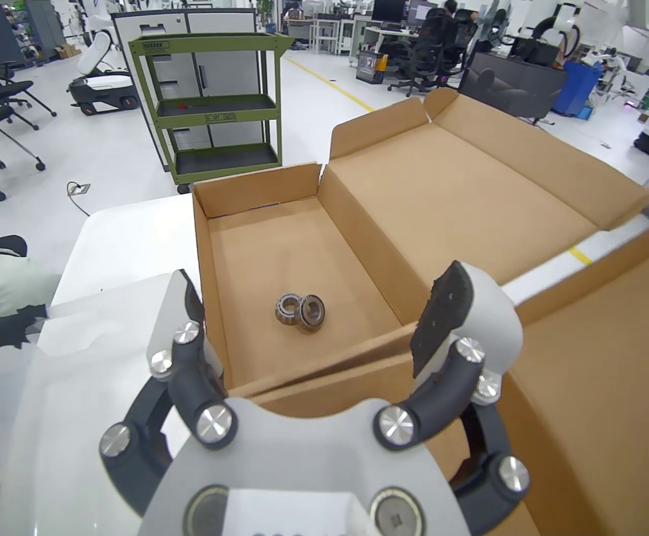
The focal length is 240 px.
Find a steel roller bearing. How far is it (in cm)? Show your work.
Pixel: (285, 307)
Edge pixels: (284, 323), (289, 293)
Size in pixels = sqrt((289 - 284)^2 + (323 - 293)^2) = 30 px
Actual size ≈ 3.5 cm
Distance from the camera = focal length * actual size / size in pixels = 240 * 3.5 / 30 = 28.0 cm
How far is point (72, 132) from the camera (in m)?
2.108
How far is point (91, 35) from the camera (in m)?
2.199
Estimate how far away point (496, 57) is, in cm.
232.3
